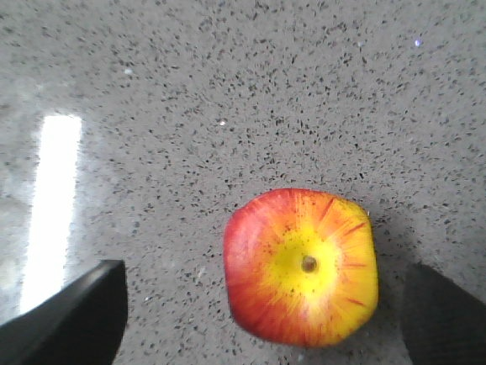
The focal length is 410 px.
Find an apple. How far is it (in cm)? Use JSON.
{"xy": [301, 269], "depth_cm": 15.9}
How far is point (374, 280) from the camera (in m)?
0.157
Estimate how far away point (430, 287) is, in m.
0.098
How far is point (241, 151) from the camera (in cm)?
23.0
